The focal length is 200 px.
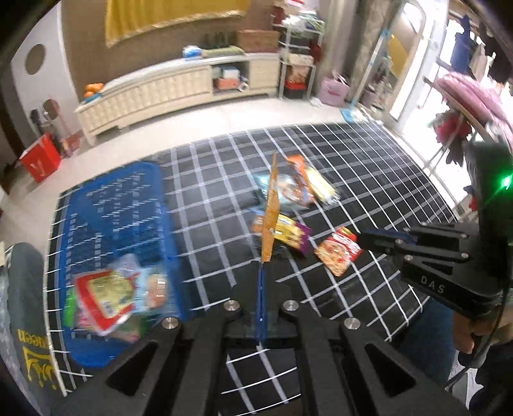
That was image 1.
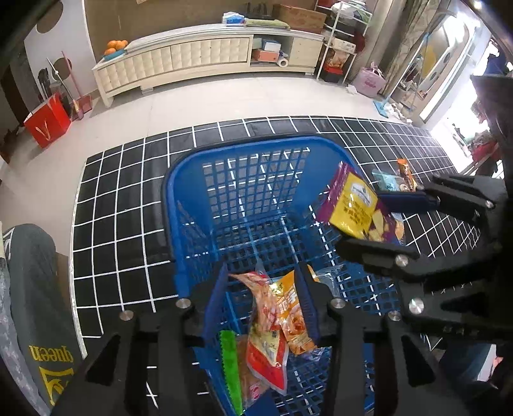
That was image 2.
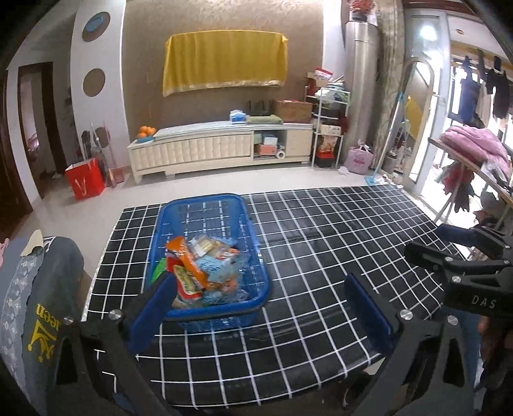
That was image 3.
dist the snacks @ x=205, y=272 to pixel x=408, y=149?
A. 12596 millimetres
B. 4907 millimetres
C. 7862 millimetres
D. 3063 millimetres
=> D
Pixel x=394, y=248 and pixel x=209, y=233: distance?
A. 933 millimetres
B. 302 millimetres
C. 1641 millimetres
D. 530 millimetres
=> D
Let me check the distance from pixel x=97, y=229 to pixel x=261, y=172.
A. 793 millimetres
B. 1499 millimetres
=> B
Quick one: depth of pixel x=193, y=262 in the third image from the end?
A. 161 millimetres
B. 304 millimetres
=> B
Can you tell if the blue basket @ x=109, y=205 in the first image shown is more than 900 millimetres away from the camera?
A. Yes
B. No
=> B
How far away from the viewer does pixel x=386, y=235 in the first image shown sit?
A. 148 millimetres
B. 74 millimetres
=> A
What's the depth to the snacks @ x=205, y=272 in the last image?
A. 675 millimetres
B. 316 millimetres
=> B
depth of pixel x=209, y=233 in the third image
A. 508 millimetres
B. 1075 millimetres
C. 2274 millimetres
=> A
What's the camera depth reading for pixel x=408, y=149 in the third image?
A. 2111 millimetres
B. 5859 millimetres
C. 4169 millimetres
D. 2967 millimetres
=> A
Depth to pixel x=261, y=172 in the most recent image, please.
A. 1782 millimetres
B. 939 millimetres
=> A
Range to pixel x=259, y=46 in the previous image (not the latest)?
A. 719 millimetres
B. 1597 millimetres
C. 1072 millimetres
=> C
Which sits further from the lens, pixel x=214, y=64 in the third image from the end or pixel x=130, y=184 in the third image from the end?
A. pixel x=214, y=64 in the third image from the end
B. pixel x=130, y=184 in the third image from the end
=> A
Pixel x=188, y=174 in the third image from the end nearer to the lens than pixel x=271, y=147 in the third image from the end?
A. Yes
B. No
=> A
